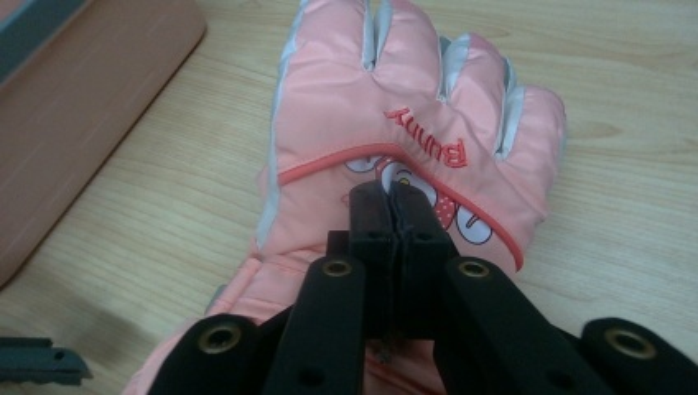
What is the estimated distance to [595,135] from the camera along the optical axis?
7.42 inches

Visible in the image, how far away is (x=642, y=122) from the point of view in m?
0.19

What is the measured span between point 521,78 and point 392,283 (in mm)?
186

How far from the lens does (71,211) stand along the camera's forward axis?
0.724 ft

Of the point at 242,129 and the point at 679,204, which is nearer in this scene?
the point at 679,204

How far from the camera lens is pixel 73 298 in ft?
0.63

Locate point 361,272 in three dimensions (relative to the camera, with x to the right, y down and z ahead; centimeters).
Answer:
(0.3, 1.5, 7.1)

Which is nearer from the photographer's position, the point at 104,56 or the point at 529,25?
the point at 104,56

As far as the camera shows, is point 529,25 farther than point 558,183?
Yes

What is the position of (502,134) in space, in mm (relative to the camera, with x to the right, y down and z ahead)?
(58, -24, 135)

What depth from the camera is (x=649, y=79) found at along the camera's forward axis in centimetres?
19.9

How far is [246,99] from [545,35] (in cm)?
19.9

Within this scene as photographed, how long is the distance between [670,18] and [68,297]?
0.39 metres

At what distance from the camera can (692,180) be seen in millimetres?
170

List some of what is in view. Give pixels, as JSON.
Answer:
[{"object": "pink glove", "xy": [371, 99]}]

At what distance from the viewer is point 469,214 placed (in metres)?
0.12

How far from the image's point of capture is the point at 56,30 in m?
0.18

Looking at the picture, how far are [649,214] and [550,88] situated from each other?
8.6 cm
